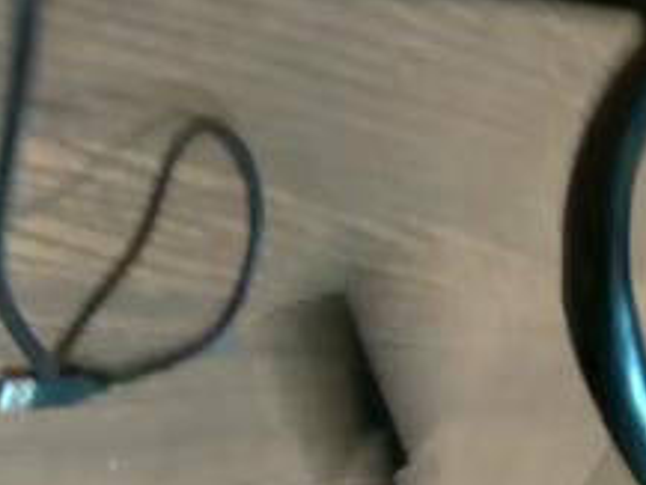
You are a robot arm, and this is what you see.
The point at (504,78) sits 0.49 m from the camera.
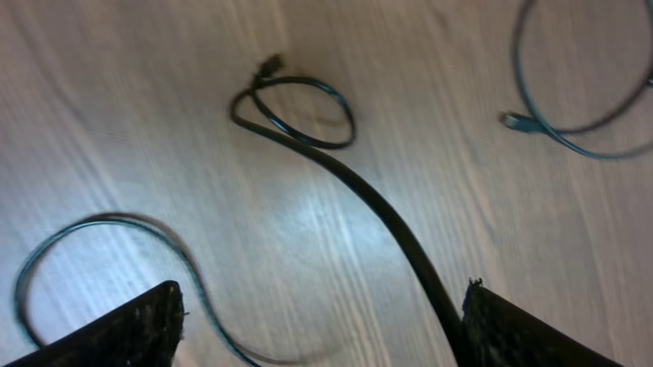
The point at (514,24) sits 0.26 m from the camera.
